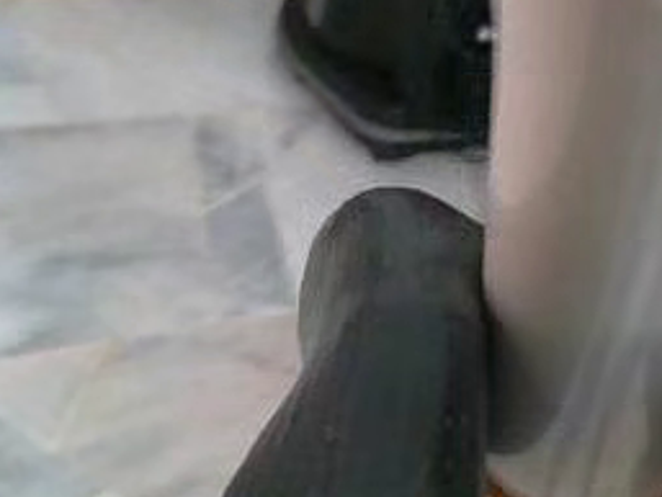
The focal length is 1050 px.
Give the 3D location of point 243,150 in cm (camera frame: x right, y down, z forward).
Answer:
(-9.6, -11.2, 122.6)

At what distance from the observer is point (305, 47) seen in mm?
1261

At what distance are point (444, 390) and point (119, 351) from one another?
0.977 meters

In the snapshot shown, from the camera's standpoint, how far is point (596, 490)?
0.295ft

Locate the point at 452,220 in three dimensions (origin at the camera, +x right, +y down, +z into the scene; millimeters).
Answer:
(10, -2, 89)

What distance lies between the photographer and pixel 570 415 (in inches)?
3.28

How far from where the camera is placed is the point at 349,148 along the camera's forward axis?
126.0 cm

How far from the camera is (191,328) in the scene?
1.051 meters

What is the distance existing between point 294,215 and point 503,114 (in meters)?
1.103

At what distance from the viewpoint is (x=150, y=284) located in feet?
3.531

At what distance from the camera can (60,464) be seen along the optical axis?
94.2cm

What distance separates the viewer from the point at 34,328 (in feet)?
3.352

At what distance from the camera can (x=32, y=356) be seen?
100.4 cm

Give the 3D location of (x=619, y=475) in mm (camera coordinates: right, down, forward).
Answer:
(24, 19, 88)
